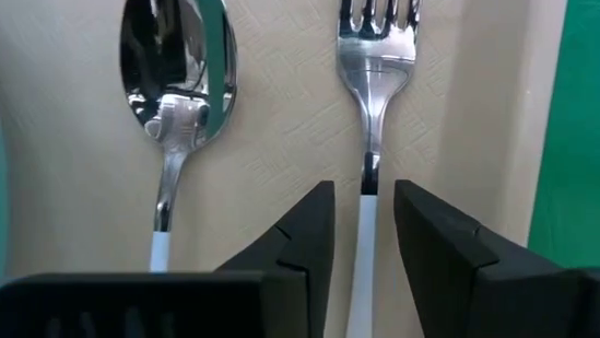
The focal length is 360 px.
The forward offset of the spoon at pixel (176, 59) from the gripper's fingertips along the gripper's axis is 1.1 cm.
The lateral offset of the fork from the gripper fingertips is 0.2 cm to the right.
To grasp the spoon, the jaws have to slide left.
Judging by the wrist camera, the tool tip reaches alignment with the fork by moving up.
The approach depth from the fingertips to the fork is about 2.0 cm.
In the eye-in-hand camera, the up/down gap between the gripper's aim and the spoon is 4.1 cm up.
